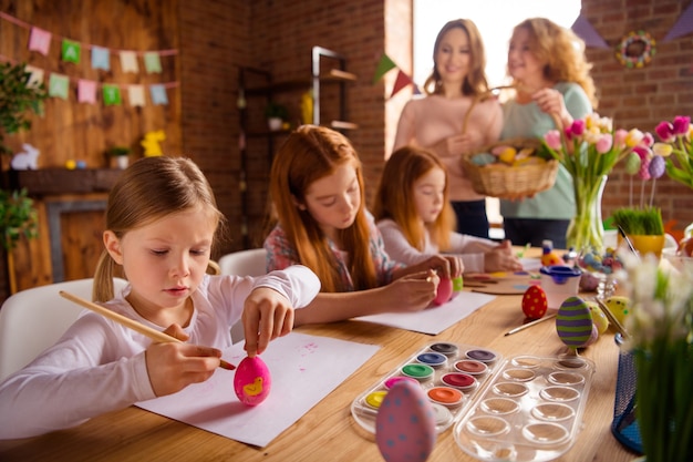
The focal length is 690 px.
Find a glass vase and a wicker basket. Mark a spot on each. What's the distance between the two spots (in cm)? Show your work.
Glass vase: pixel (587, 214), depth: about 201.7 cm
Wicker basket: pixel (510, 174), depth: about 212.8 cm
Offset in the image plane: about 23.4 cm
Depth offset = 212.8 - 201.7 = 11.1 cm
Straight-line distance = sqrt(offset in the image plane^2 + depth offset^2) = sqrt(23.4^2 + 11.1^2) = 25.9 cm
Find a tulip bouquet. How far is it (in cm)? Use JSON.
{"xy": [591, 168], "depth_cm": 198.6}
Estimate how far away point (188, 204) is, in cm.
118.4
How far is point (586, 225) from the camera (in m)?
2.025
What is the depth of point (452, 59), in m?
2.502
